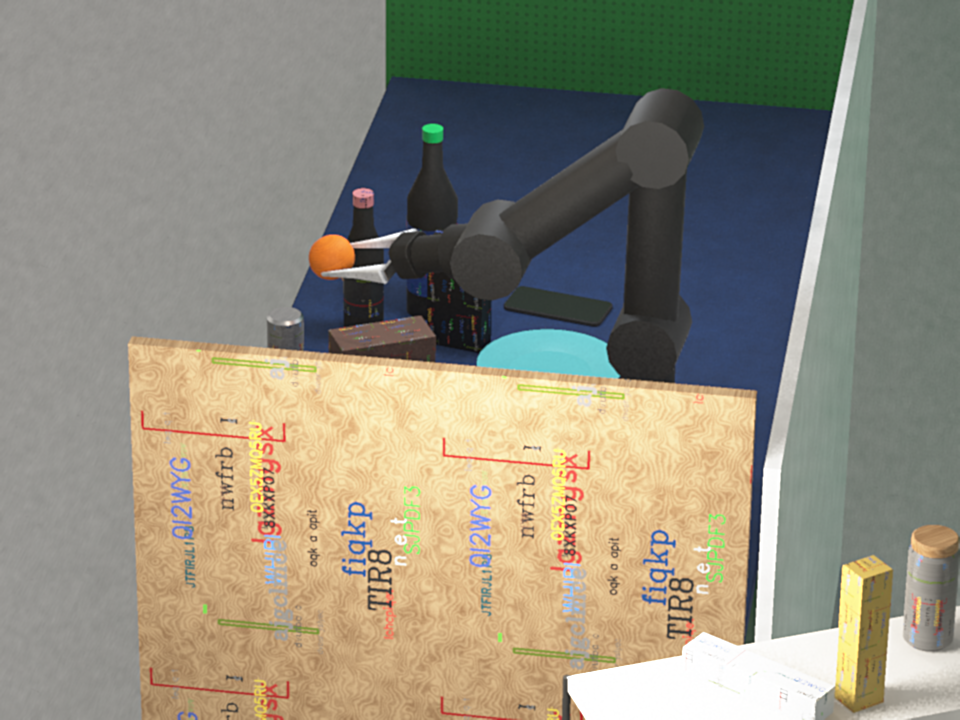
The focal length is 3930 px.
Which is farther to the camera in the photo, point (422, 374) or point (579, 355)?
point (579, 355)

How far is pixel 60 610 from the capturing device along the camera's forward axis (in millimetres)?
6844

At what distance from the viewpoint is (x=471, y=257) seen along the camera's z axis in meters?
5.30

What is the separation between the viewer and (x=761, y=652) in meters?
4.62

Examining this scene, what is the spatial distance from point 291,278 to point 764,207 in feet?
6.25

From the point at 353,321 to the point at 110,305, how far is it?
6.868ft

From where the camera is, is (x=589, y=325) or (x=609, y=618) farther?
(x=589, y=325)

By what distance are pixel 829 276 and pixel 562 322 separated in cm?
44.8

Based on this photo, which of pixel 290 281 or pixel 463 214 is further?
pixel 290 281

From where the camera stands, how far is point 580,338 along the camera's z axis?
582.1 centimetres

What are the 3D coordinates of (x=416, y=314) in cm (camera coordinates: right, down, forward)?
(-9.5, -6.8, 589.7)

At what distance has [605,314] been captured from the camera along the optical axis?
5.90 m

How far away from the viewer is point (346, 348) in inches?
222.73

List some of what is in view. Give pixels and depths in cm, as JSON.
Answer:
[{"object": "bottle", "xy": [359, 292], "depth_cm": 579.4}]

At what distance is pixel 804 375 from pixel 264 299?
2796 millimetres

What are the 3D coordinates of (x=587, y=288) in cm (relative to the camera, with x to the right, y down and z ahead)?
(16.4, -10.9, 599.1)

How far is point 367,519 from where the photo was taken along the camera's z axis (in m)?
4.97

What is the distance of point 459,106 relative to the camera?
656.1 centimetres
